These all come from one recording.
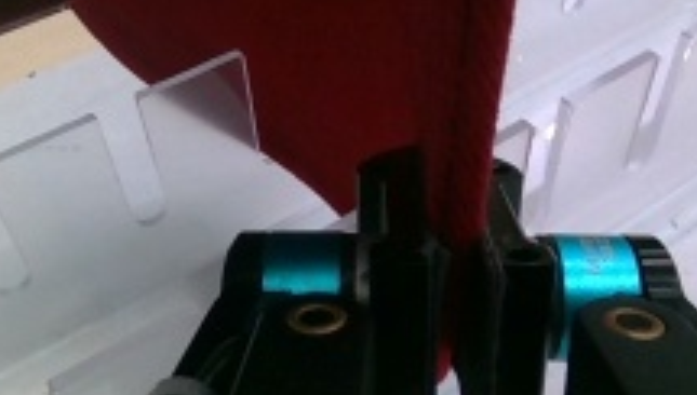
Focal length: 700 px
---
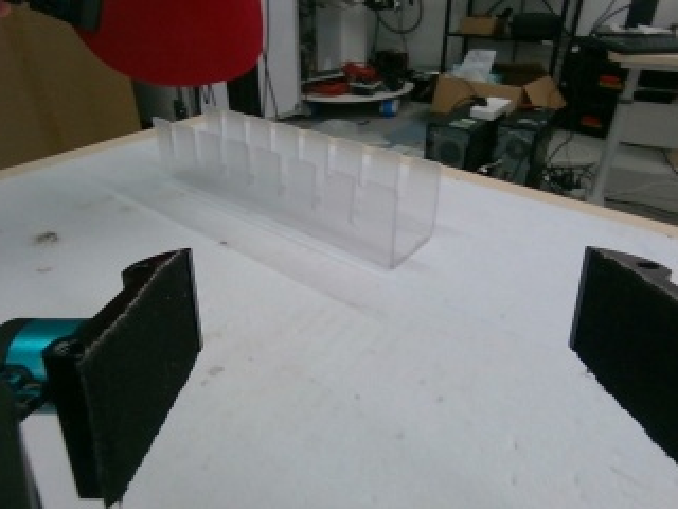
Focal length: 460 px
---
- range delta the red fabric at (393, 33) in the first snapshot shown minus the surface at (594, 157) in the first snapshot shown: -0.09 metres
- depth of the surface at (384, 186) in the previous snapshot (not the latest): 0.10 metres
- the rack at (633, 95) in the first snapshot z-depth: 0.17 metres
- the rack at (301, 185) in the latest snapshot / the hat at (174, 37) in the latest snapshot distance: 0.14 metres
